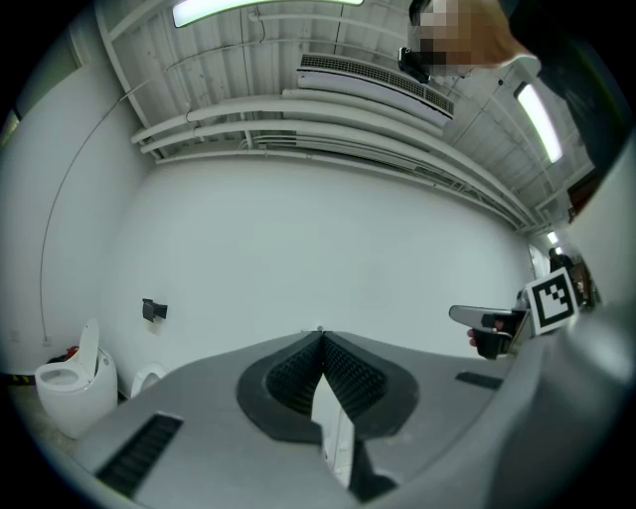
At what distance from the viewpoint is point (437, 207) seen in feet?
4.183

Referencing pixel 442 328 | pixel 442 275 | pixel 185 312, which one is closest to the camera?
pixel 185 312

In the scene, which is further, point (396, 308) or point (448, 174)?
point (448, 174)

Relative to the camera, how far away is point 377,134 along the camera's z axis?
0.958 metres

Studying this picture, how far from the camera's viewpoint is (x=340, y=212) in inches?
43.68

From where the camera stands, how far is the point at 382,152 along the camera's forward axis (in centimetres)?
116.3

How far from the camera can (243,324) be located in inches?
30.75

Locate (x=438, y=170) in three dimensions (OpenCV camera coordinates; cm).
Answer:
(123.0, -86.0, 117.1)

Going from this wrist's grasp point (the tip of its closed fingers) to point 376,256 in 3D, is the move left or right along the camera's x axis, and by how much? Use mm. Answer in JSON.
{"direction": "right", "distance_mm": 397}

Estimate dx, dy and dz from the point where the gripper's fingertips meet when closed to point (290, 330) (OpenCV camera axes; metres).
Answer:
(-0.168, 0.387, 0.691)

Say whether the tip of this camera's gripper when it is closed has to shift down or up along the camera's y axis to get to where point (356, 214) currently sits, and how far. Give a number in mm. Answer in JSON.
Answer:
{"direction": "up", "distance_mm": 365}

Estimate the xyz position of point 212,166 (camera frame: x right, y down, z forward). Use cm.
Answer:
(-105.8, -87.6, 118.0)

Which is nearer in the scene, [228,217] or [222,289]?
[222,289]

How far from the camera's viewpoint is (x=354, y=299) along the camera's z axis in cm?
90.1

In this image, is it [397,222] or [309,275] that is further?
[397,222]

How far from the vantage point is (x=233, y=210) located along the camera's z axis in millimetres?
1032

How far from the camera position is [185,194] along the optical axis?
1.051 meters

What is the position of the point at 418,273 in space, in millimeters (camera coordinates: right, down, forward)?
(759, 148, 1007)

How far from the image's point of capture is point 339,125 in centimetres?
94.1

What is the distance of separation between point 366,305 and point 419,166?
1.443m

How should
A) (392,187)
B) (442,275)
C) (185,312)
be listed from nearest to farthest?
1. (185,312)
2. (442,275)
3. (392,187)

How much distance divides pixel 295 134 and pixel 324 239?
975 mm

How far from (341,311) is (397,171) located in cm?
135.0

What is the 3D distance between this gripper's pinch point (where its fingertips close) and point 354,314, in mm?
850

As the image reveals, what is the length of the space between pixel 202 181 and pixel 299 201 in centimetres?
97.9

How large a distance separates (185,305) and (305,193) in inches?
46.81

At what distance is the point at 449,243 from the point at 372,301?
100.8 centimetres
